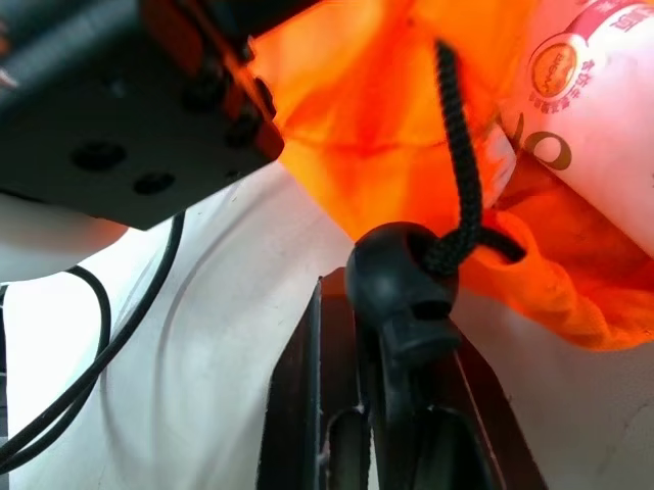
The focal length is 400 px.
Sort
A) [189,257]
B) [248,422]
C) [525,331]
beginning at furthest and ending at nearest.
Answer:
[189,257] > [248,422] > [525,331]

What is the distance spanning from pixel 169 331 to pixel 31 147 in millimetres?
135

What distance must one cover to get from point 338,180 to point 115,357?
130mm

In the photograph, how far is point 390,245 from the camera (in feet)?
0.22

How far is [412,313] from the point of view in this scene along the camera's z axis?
6.3 centimetres

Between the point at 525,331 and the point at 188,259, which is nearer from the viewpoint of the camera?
the point at 525,331

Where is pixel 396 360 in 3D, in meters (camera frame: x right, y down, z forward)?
(0.012, 0.018, 0.062)

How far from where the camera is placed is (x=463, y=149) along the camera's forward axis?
0.07 metres

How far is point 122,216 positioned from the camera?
0.208 feet

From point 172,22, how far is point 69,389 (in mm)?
179

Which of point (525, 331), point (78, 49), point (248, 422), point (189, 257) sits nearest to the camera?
point (78, 49)

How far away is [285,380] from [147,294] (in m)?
0.14

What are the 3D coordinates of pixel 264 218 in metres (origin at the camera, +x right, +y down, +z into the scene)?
(-0.023, -0.010, 0.162)

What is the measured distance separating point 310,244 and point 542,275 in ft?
0.28

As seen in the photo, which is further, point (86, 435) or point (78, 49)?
point (86, 435)

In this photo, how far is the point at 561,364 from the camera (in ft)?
0.28

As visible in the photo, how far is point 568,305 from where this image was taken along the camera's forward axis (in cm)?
6.9

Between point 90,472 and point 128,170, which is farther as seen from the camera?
point 90,472

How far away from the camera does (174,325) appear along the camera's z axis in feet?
0.55

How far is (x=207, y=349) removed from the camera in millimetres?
150

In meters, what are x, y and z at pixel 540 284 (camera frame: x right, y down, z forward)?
(0.037, 0.007, 0.068)

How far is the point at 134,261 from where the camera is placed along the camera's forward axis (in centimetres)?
19.1

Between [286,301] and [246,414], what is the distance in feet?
0.12
